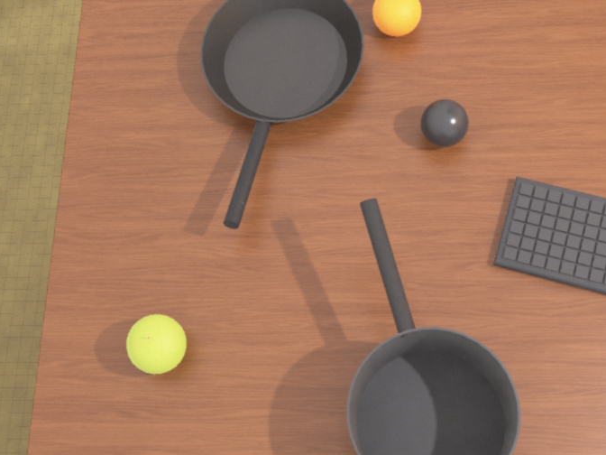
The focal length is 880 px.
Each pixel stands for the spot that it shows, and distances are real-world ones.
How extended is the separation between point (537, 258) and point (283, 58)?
0.476 m

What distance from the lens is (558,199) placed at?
1190mm

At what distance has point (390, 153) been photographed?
49.49 inches

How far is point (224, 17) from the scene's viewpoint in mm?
1324

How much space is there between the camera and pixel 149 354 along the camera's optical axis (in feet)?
3.700

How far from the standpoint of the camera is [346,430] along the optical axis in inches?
44.70

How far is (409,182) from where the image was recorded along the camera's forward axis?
123.9 cm

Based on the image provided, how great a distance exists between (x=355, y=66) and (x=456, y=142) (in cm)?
18.5

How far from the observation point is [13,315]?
2020 mm

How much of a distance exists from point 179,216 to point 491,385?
49.1 centimetres

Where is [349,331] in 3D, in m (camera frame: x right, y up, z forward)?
(0.062, -0.139, 1.178)

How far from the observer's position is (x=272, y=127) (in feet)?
4.237

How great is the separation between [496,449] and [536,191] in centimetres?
34.7

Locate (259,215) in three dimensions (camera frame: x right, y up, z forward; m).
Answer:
(-0.062, 0.017, 1.248)

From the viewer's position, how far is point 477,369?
1139 millimetres

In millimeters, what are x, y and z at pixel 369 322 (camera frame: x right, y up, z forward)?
(89, -127, 1179)
